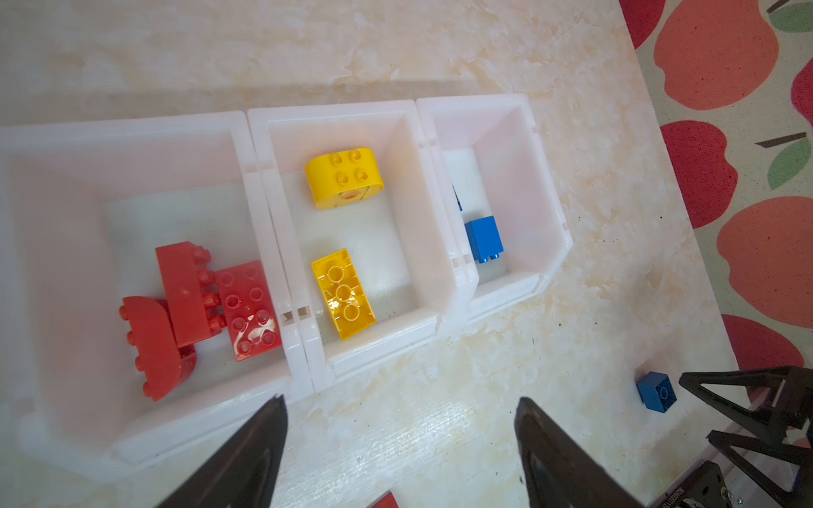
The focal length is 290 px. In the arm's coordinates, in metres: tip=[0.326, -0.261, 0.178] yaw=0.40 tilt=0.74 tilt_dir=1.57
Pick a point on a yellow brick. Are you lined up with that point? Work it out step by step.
Yellow brick: pixel (334, 270)
Spot straight below the gripper: (342, 359)
Offset right in the image ~ -0.005 m
Offset up in the image ~ 0.063 m
Image right, in the arm's axes = (cos(yaw), sin(yaw)) = (cos(0.40), sin(0.40)) = (0.921, 0.389)
Image up, in the arm's axes = (-sin(yaw), cos(yaw)) = (-0.389, 0.921)
Move = offset right * image right + offset up * image up = -0.005 * (0.921, 0.389) + 0.063 * (-0.389, 0.921) = (-0.029, 0.056) m
New position = tip + move = (0.326, -0.261) + (-0.029, 0.056) = (0.297, -0.205) m
Length of the move = sqrt((-0.029)**2 + 0.056**2) = 0.063 m
Lined up (within 0.02 m)? 0.063 >= 0.02, so no
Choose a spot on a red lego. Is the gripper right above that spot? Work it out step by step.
Red lego: pixel (241, 281)
Spot straight below the gripper: (342, 359)
Offset right in the image ~ -0.072 m
Offset up in the image ~ 0.052 m
Image right, in the arm's axes = (cos(yaw), sin(yaw)) = (cos(0.40), sin(0.40)) = (0.921, 0.389)
Image up, in the arm's axes = (-sin(yaw), cos(yaw)) = (-0.389, 0.921)
Move = offset right * image right + offset up * image up = -0.072 * (0.921, 0.389) + 0.052 * (-0.389, 0.921) = (-0.087, 0.020) m
New position = tip + move = (0.326, -0.261) + (-0.087, 0.020) = (0.239, -0.241) m
Length of the move = sqrt((-0.087)**2 + 0.020**2) = 0.089 m
Lined up (within 0.02 m)? 0.089 >= 0.02, so no
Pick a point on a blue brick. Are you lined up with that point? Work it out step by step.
Blue brick: pixel (659, 397)
Spot straight below the gripper: (342, 359)
Offset right in the image ~ 0.392 m
Offset up in the image ~ -0.067 m
Image right, in the arm's axes = (cos(yaw), sin(yaw)) = (cos(0.40), sin(0.40)) = (0.921, 0.389)
Image up, in the arm's axes = (-sin(yaw), cos(yaw)) = (-0.389, 0.921)
Move = offset right * image right + offset up * image up = 0.392 * (0.921, 0.389) + (-0.067) * (-0.389, 0.921) = (0.387, 0.091) m
New position = tip + move = (0.326, -0.261) + (0.387, 0.091) = (0.713, -0.170) m
Length of the move = sqrt(0.387**2 + 0.091**2) = 0.398 m
Lined up (within 0.02 m)? 0.398 >= 0.02, so no
